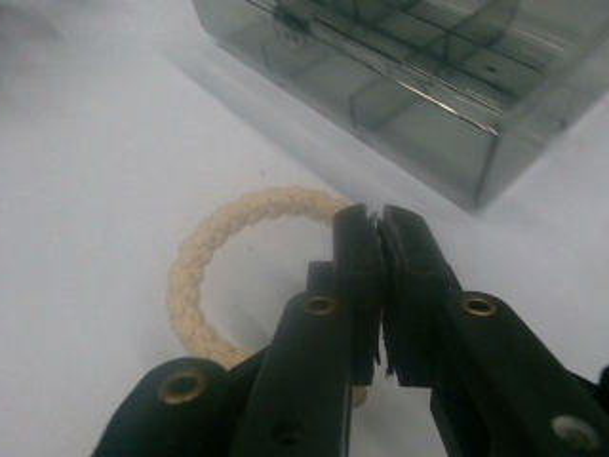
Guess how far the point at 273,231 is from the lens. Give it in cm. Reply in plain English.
The camera sees the point at 273,231 at a depth of 15.9 cm.
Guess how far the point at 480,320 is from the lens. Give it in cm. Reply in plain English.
The camera sees the point at 480,320 at a depth of 6.5 cm.
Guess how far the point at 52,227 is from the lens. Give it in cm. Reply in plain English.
The camera sees the point at 52,227 at a depth of 17.5 cm.
